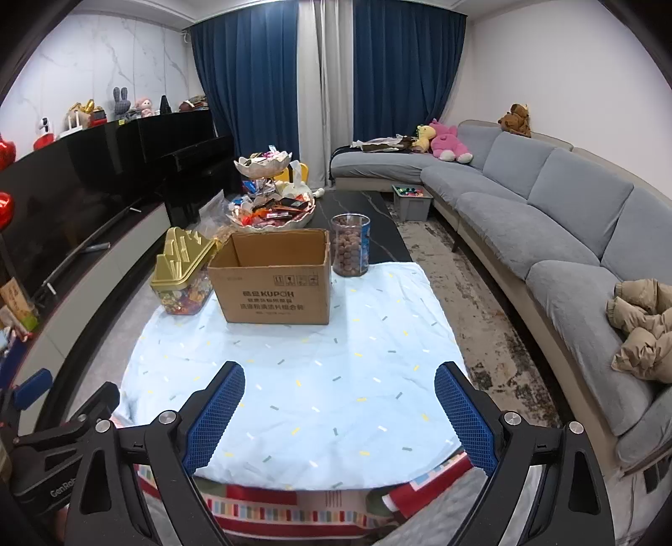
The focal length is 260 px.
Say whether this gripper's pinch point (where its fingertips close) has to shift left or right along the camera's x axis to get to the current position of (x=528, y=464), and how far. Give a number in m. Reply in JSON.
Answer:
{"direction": "right", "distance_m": 0.055}

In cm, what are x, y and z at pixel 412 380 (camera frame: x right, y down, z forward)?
(12.9, 16.3, 42.8)

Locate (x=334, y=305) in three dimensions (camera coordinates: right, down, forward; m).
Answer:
(-0.013, 0.039, 0.591)

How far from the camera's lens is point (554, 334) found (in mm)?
665

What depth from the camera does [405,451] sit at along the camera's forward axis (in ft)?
1.068

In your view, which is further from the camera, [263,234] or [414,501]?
[263,234]

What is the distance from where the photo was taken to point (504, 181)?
156.6 cm

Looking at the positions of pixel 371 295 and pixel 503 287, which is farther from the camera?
pixel 503 287

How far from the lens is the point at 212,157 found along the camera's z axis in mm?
2064

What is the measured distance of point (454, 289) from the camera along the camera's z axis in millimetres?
1263

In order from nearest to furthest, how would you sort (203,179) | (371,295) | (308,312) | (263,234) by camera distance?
1. (308,312)
2. (263,234)
3. (371,295)
4. (203,179)

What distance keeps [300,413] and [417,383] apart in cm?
20.8

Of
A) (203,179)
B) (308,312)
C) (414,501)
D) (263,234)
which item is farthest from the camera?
(203,179)

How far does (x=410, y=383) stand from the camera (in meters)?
0.423

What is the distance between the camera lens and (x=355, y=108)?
7.534 feet

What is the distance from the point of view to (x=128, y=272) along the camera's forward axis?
47.81 inches

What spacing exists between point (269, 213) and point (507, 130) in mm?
2126

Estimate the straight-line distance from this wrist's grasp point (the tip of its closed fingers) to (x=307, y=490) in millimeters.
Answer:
296

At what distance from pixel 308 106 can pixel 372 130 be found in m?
0.748

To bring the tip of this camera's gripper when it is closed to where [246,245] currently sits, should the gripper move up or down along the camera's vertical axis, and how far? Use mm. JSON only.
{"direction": "up", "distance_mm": 141}

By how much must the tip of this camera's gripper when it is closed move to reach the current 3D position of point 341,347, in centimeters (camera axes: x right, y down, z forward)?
(0.1, 7.8, 36.8)

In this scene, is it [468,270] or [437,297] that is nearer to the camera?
[437,297]

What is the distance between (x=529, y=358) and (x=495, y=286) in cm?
50.1

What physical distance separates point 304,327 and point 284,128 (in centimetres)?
256.4

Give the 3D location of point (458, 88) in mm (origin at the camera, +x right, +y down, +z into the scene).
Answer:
(1361, -2310, 2086)

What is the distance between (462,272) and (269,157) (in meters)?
1.168

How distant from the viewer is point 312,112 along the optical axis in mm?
2241
